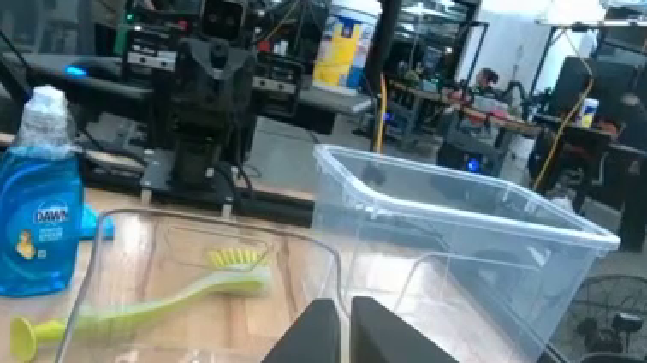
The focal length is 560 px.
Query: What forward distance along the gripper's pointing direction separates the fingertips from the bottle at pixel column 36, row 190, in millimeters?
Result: 306 millimeters
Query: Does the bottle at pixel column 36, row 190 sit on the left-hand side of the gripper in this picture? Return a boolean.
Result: true
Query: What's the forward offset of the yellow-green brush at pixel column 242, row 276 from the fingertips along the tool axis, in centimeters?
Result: 39.1 centimeters
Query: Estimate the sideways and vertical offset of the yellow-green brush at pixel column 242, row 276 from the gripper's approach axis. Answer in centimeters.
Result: left 6.1 centimeters, down 18.0 centimeters
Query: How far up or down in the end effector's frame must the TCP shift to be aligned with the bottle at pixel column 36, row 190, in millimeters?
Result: down 67 millimeters
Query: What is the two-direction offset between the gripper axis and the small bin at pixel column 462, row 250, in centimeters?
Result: right 12.7 centimeters, down 12.2 centimeters
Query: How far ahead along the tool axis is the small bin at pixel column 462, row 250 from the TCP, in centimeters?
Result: 31.9 centimeters
